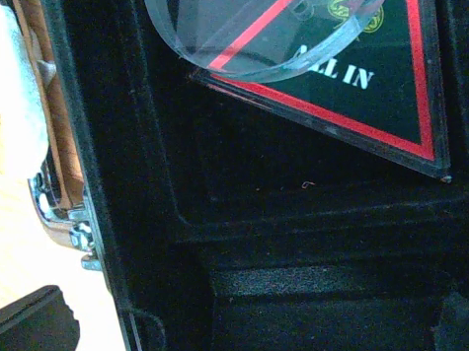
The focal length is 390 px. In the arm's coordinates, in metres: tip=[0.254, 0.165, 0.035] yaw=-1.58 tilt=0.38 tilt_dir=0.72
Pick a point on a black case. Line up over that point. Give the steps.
Black case: at (266, 291)
Spot straight below the gripper: (272, 273)
Gap right in the picture ≈ -0.001 m
Gap up in the picture ≈ -0.006 m
Picture right, in the arm's axes = (cos(yaw), sin(yaw)) = (cos(-1.58), sin(-1.58)) = (-0.009, -1.000)
Picture up, in the arm's axes = (-sin(yaw), cos(yaw)) = (1.000, -0.009)
Move = gap right × picture right + gap up × picture up = -0.001 × (-0.009, -1.000) + (-0.006) × (1.000, -0.009) = (-0.006, 0.001) m
Goal = tip + move = (0.254, 0.165) + (-0.006, 0.001) = (0.248, 0.166) m
Distance to move = √((-0.006)² + 0.001²) = 0.006 m
Lined up before the move (within 0.02 m)? 0.006 < 0.02, so yes
